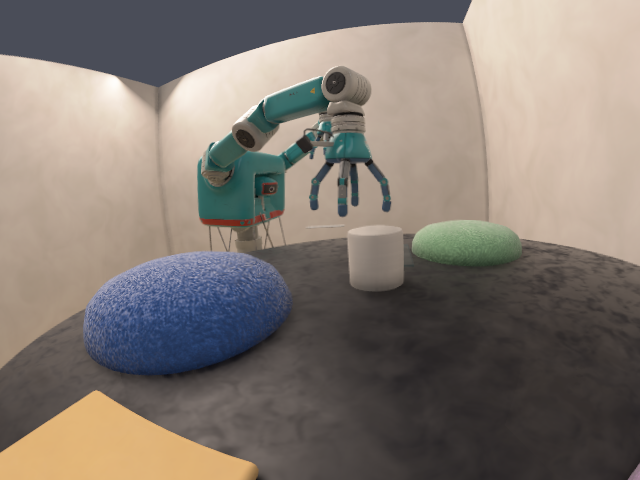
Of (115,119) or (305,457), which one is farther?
(115,119)

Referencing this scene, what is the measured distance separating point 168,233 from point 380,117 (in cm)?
270.2

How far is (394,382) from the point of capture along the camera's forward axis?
8.88 inches

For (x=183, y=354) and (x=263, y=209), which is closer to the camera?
(x=183, y=354)

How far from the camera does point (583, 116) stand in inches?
26.58

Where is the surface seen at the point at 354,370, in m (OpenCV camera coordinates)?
(0.035, 0.131, 0.252)

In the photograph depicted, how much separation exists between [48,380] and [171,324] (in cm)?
20.8

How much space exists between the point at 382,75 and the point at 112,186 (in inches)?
110.51

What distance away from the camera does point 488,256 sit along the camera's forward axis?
1.633 feet

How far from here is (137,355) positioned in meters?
0.24

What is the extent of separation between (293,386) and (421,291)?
27.7 cm

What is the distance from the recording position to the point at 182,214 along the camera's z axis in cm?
288.5

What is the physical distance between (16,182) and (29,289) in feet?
2.81

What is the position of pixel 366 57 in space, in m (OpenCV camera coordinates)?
(0.419, -1.643, 2.063)

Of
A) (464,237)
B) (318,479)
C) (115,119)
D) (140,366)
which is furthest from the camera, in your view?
(115,119)

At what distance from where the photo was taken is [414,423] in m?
0.17

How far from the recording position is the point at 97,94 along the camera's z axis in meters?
1.82

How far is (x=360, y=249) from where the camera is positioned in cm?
44.7

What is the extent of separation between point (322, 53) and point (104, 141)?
2.31m

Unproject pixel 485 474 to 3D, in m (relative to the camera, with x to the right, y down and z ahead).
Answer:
(0.108, 0.153, 0.108)

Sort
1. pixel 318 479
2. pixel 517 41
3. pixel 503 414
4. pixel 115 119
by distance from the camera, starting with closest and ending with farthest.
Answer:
pixel 318 479, pixel 503 414, pixel 517 41, pixel 115 119

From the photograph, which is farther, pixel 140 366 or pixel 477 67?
pixel 477 67

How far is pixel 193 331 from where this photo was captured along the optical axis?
0.891 ft
